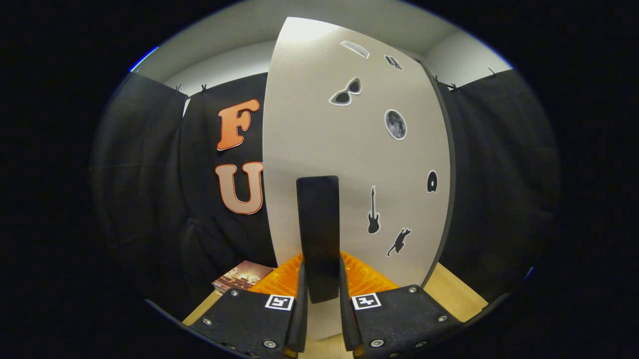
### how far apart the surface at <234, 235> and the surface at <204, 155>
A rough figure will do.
approx. 0.50 m

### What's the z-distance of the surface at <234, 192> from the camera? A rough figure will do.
approx. 0.69 m

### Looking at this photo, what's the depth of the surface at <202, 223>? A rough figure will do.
approx. 0.67 m

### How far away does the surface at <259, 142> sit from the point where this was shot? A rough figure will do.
approx. 0.69 m

